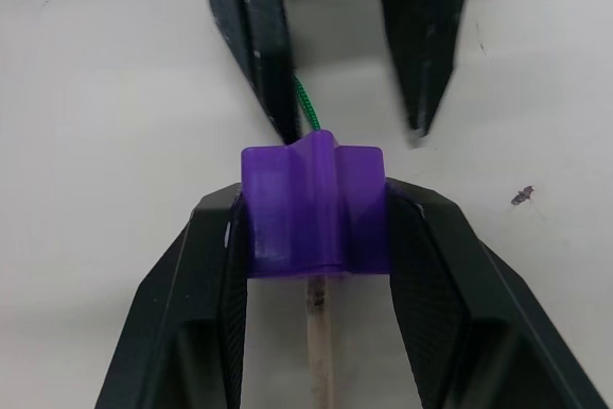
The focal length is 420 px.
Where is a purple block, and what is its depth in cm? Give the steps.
Position in the image: (314, 193)
Edge pixels: (311, 133), (317, 273)
Size in pixels = √((317 - 311)² + (273 - 133)²) = 140 px
Real size ≈ 2.8 cm
Distance from the camera = focal length × real size / size in pixels = 420 × 2.8 / 140 = 8.4 cm
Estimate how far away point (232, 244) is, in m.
0.07
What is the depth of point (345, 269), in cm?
8.0
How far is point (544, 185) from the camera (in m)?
0.11
